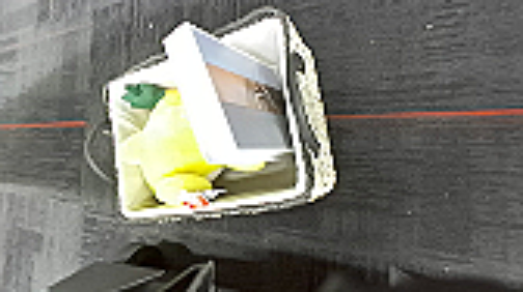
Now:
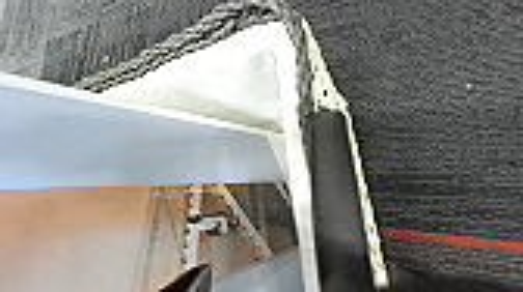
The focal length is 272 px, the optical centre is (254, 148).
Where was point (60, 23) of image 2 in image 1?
out of view
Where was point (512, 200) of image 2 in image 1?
[385, 95]
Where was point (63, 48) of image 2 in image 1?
[110, 15]
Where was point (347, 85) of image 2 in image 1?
[315, 42]
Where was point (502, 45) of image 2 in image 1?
[389, 20]
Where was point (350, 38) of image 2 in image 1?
[317, 14]
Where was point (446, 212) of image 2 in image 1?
[358, 103]
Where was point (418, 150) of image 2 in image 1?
[348, 75]
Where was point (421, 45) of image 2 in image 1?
[353, 19]
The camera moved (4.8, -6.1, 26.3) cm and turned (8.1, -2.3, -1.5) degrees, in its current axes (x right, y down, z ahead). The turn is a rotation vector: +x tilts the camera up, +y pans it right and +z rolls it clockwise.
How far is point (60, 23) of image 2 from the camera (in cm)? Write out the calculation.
Same point in image 1: out of view, so can't triangulate
Depth by eye ≈ 65.5 cm
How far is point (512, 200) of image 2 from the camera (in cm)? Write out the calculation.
Same point in image 1: (385, 95)
Lens distortion: small
Without the rotation = (385, 95) rotated by (-8.1, 2.3, 1.5) degrees = (397, 137)
Disparity in x = 397 - 512 = -115 px
Pixels from centre = 397 - 254 = 143 px
Depth = (focal length · move right - pixels from centre · move ahead) / disparity = (272 · 4.8 - 143 · 26.3) / (-115) = (1305.6 - 3760.9) / (-115) = -2455.3 / (-115) = 21.4 cm
